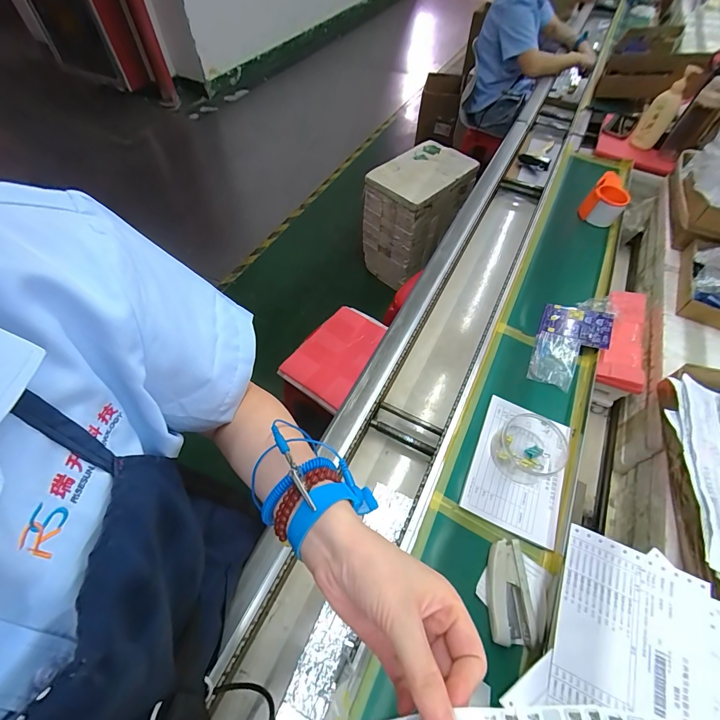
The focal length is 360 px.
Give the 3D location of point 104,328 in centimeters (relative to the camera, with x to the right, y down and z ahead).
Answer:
(-14.1, -1.8, 19.7)

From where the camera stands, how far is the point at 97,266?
19.7 cm

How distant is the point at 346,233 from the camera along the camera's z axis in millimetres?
2143

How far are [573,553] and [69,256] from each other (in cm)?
52.1

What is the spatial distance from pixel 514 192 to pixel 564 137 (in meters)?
0.331

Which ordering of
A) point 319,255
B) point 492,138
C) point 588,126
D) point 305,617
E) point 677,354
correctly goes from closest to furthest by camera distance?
point 305,617 < point 677,354 < point 588,126 < point 492,138 < point 319,255

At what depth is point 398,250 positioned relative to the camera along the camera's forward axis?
62.37 inches

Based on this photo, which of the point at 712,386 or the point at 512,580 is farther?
the point at 712,386

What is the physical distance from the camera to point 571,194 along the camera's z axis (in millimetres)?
972

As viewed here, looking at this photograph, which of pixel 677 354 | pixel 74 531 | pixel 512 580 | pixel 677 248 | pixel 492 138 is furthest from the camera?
pixel 492 138

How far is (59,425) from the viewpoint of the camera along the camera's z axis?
0.188 metres

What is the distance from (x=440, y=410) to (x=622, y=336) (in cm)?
38.8

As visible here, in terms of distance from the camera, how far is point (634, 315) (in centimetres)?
73.0

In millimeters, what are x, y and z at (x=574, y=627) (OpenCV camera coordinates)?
(218, 273, 364)

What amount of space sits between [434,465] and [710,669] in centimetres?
34.4

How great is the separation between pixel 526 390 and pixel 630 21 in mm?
2141

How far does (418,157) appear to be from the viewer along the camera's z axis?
1574 mm

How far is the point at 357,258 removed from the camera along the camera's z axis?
82.33 inches

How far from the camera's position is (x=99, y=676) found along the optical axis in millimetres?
197

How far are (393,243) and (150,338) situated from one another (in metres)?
1.463

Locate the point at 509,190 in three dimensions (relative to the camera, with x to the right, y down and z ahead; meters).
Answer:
(0.486, -0.554, 1.165)

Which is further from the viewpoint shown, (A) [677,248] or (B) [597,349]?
(A) [677,248]

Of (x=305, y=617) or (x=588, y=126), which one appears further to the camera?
(x=588, y=126)
